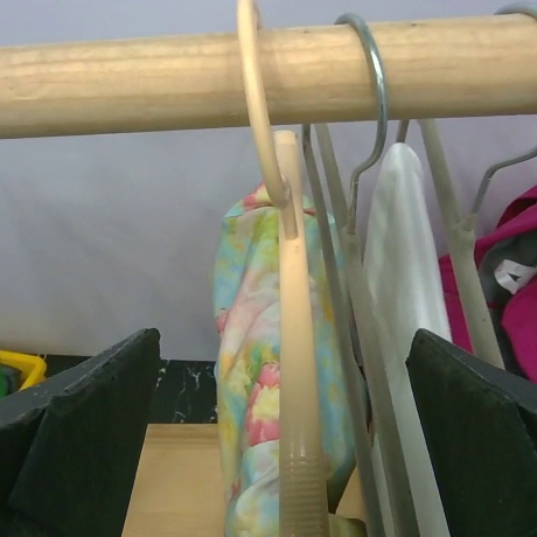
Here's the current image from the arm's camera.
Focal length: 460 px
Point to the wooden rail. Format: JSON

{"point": [141, 76]}

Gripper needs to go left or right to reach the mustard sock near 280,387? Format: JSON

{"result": null}

